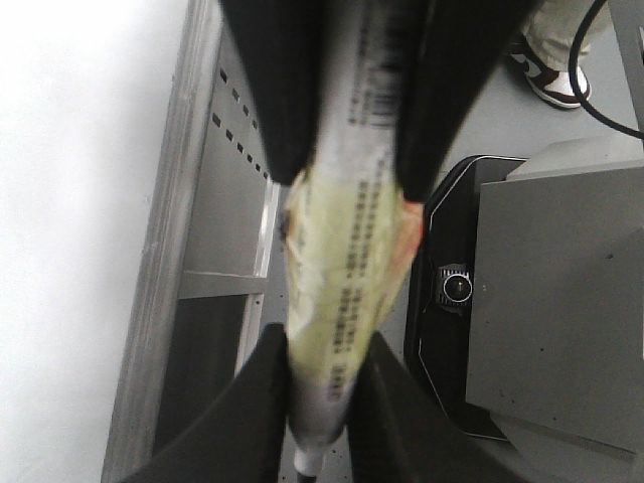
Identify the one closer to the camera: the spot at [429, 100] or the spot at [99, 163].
The spot at [429, 100].
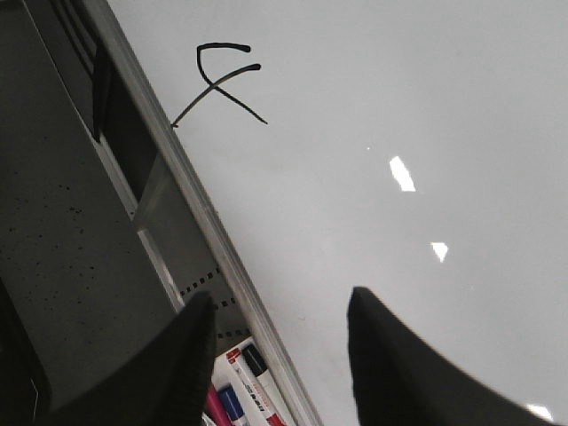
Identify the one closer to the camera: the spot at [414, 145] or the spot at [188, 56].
The spot at [414, 145].
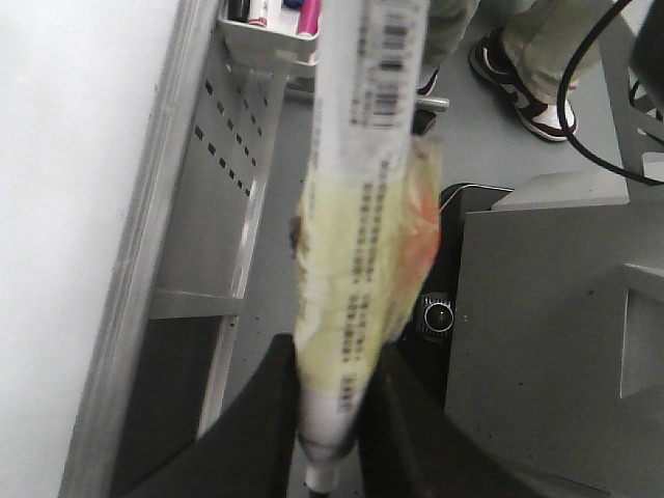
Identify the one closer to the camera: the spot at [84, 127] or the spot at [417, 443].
The spot at [417, 443].
